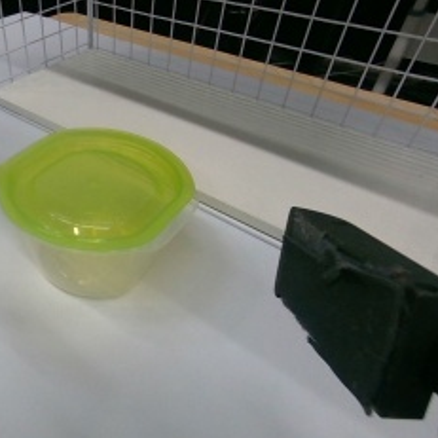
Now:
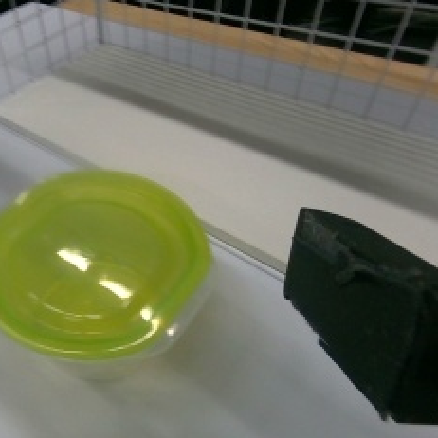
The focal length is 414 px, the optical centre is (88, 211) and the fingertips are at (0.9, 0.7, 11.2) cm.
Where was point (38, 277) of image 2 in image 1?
[50, 200]
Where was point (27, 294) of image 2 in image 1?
[43, 210]
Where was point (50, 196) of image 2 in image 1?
[60, 145]
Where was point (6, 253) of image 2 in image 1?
[24, 184]
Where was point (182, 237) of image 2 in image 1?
[172, 177]
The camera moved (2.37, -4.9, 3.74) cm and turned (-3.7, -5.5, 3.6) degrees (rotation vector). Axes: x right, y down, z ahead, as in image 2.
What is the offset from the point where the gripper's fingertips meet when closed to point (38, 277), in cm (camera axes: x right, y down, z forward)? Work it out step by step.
Same point in image 1: (50, 200)
Lens distortion: small
Without the rotation = (50, 200) rotated by (3.7, 5.5, -3.6) degrees = (88, 174)
Disparity in y = 174 - 277 = -103 px
Pixels from centre = 174 - 211 = -37 px
Depth = (focal length * move down - pixels from centre * move ahead) / disparity = (414 * (-4.9) - (-37) * 3.74) / (-103) = (-2028.6 - (-138.38)) / (-103) = -1890.22 / (-103) = 18.4 cm
Right of the camera = (x - centre x) * depth / focal length = (38 - 88) * 18.4 / 414 = -2.2 cm
Down from the camera = (y - centre y) * depth / focal length = (277 - 211) * 18.4 / 414 = 2.9 cm
From the fingertips = (right, down, depth) - fingertips = (-2.2, 2.9, 18.4) - (0.9, 0.7, 11.2) = (-3.1, 2.2, 7.2) cm
Between the fingers? no
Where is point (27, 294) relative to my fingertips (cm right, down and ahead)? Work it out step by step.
Same point in image 1: (43, 210)
Lens distortion: small
Without the rotation = (43, 210) rotated by (3.7, 5.5, -3.6) degrees = (82, 185)
Disparity in y = 185 - 294 = -109 px
Pixels from centre = 185 - 211 = -26 px
Depth = (focal length * move down - pixels from centre * move ahead) / disparity = (414 * (-4.9) - (-26) * 3.74) / (-109) = (-2028.6 - (-97.24)) / (-109) = -1931.36 / (-109) = 17.7 cm
Right of the camera = (x - centre x) * depth / focal length = (27 - 88) * 17.7 / 414 = -2.6 cm
Down from the camera = (y - centre y) * depth / focal length = (294 - 211) * 17.7 / 414 = 3.5 cm
From the fingertips = (right, down, depth) - fingertips = (-2.6, 3.5, 17.7) - (0.9, 0.7, 11.2) = (-3.5, 2.8, 6.5) cm
Between the fingers? no
